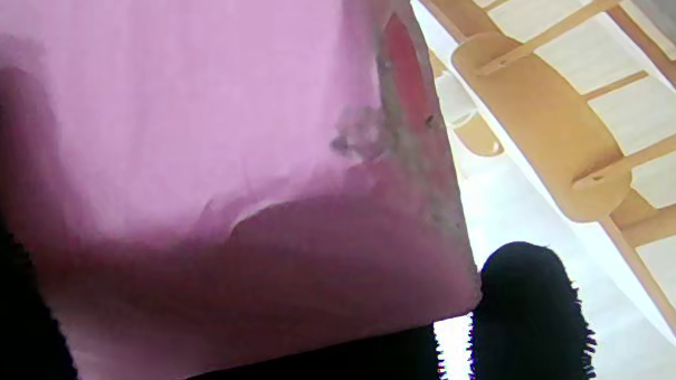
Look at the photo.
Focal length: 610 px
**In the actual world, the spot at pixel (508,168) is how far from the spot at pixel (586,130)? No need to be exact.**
About 6 centimeters.

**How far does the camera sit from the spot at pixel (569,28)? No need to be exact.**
About 50 centimeters.

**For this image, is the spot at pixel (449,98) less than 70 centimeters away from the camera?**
Yes.

